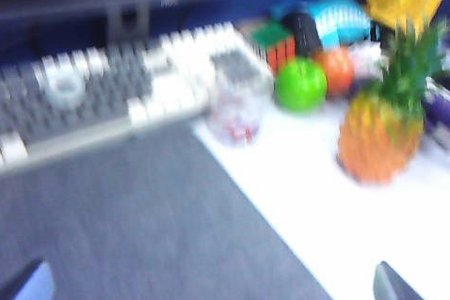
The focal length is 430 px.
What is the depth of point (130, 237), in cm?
41.7
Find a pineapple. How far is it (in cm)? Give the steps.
Pixel: (381, 130)
Edges: (366, 180), (412, 26)
Apparent span = √((412 − 366)² + (180 − 26)²) = 161 px
True span ≈ 20.4 cm
Distance = focal length × true span ÷ apparent span = 430 × 20.4 ÷ 161 = 54.5 cm
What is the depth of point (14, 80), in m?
0.524
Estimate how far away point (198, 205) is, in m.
0.461
